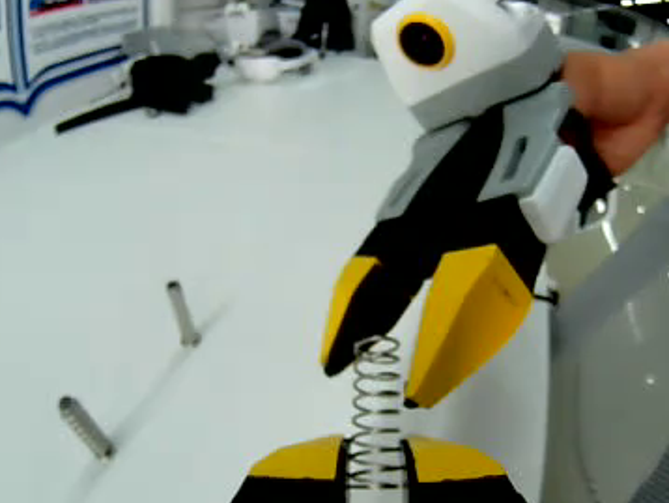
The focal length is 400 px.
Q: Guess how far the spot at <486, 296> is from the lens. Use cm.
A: 10.9cm
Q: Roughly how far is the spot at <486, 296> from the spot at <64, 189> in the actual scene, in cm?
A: 62.7cm
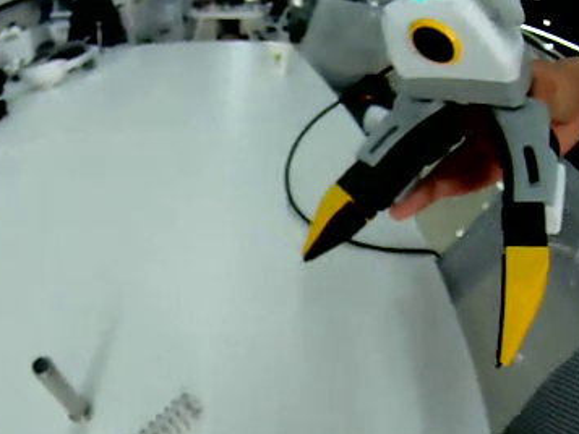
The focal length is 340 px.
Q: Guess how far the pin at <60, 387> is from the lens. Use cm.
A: 12.3cm
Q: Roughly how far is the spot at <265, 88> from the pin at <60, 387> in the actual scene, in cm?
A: 68.8cm
